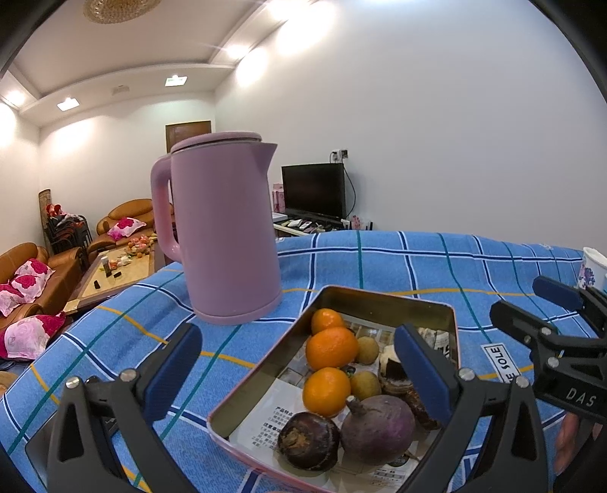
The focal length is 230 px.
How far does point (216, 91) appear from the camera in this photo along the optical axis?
3.30 m

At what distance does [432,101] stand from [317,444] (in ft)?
5.39

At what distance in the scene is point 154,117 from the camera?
2939 millimetres

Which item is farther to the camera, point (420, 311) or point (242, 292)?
point (242, 292)

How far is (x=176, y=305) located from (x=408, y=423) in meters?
0.32

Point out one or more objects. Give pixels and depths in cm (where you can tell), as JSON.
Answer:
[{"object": "tall lilac kettle", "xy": [224, 231], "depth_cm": 24.4}, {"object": "pink metal tin", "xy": [383, 301], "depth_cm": 23.6}, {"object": "floral paper cup", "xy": [592, 271]}]

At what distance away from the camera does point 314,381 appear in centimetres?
15.6

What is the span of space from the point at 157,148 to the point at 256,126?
2013 mm

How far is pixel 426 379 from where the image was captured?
70mm

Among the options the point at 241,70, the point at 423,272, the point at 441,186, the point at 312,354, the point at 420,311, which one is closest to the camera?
the point at 312,354

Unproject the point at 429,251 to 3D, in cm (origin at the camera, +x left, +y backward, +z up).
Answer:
(-22.1, -34.3, 1.2)

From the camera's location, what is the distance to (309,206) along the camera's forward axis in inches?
79.61

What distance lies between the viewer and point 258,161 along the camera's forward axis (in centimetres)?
24.2

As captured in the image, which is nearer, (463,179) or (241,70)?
(463,179)

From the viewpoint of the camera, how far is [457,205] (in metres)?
1.13

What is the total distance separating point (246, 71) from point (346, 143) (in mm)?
2198

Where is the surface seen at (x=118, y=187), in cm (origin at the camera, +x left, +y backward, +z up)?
(301.2, -291.0, 122.0)

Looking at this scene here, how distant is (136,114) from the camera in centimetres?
271.1
